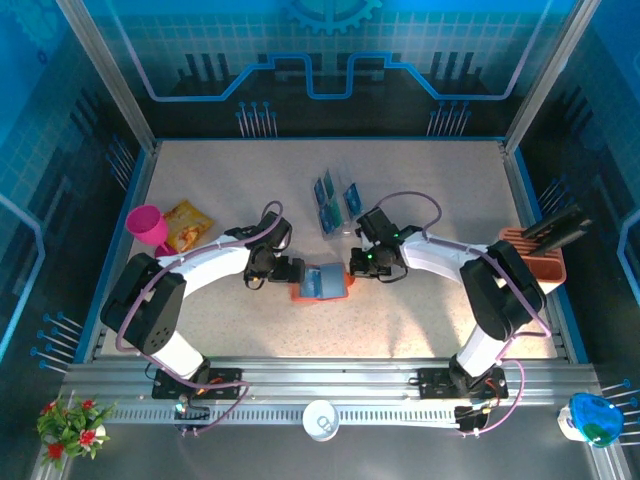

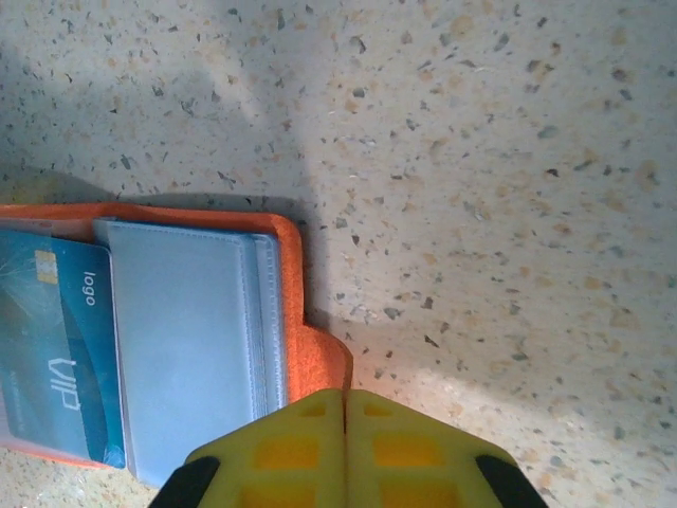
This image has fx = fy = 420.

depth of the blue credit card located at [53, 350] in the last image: 0.136 m.
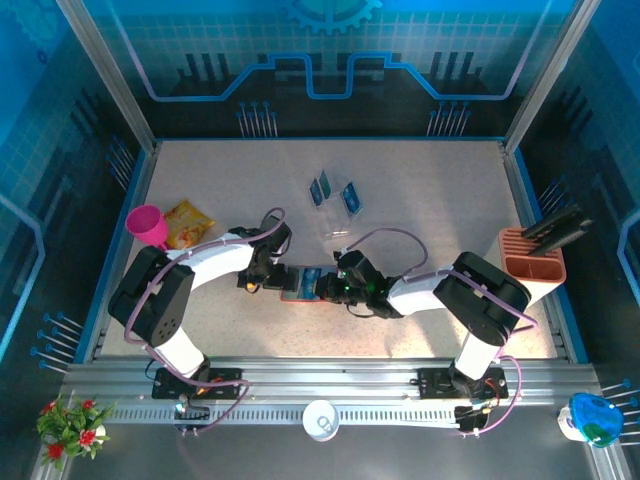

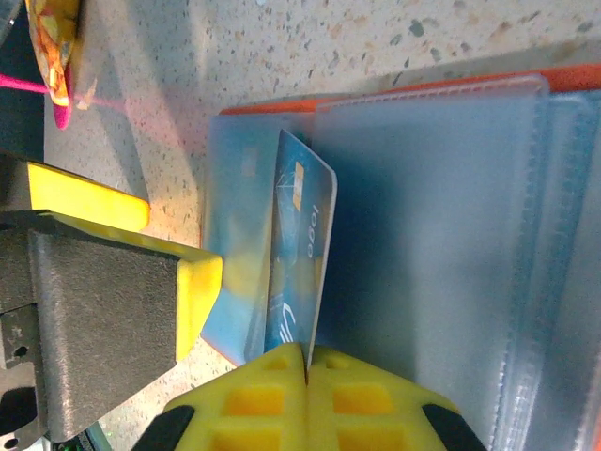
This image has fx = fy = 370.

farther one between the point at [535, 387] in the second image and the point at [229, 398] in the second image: The point at [229, 398] in the second image.
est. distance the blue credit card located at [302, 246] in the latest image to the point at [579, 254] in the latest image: 0.059 m.
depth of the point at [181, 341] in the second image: 0.120 m.
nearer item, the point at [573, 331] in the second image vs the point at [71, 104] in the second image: The point at [573, 331] in the second image.
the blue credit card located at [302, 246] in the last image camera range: 0.097 m.
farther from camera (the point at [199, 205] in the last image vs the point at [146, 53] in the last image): The point at [146, 53] in the last image.
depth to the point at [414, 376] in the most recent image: 0.086 m.
